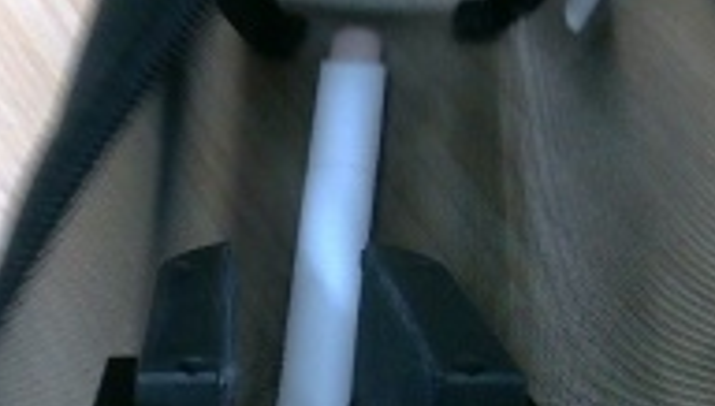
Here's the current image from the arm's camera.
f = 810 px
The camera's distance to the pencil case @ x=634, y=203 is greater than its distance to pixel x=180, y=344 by 0.085 meters.
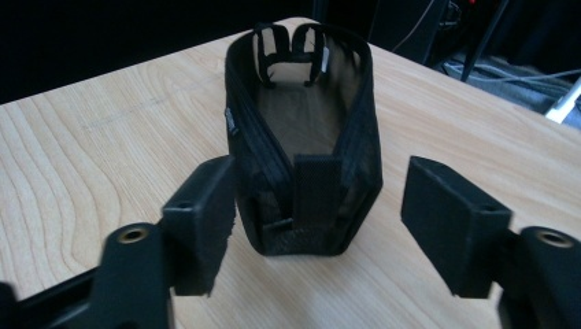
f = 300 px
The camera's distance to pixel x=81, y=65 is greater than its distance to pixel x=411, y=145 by 0.225 meters.
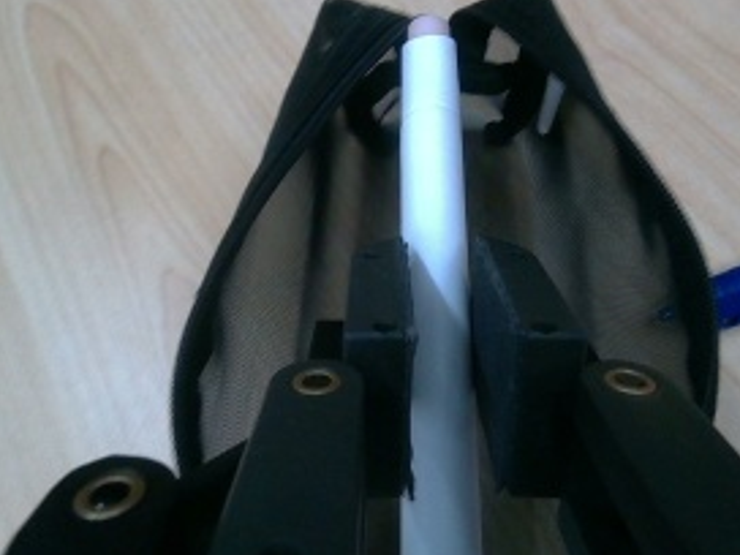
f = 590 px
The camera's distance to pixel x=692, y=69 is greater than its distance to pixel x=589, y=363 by 0.135 meters.
